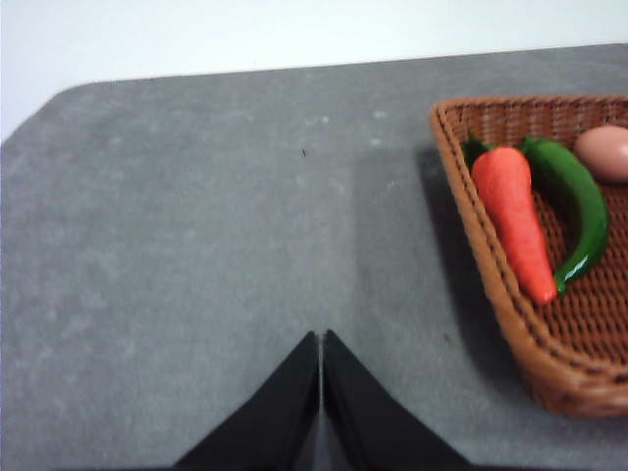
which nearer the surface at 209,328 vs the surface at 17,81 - The surface at 209,328
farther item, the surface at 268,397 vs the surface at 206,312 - The surface at 206,312
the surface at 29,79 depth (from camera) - 0.67 m
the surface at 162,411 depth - 0.24 m
